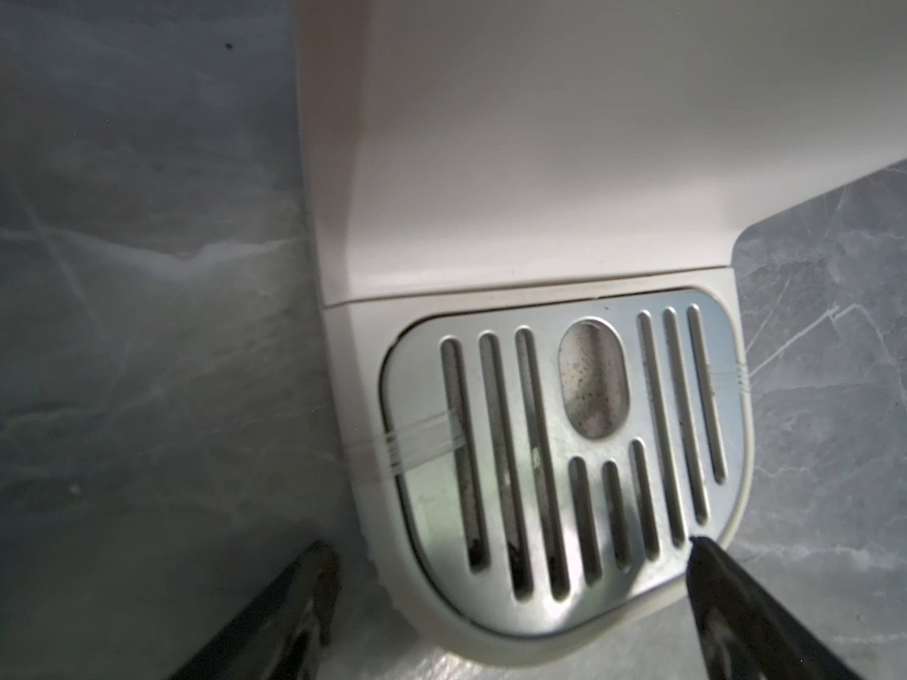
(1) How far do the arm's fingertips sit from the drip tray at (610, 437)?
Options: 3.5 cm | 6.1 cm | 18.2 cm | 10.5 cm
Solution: 3.5 cm
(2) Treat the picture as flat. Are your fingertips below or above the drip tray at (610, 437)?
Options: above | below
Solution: below
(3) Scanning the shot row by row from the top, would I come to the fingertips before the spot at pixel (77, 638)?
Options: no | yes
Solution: yes
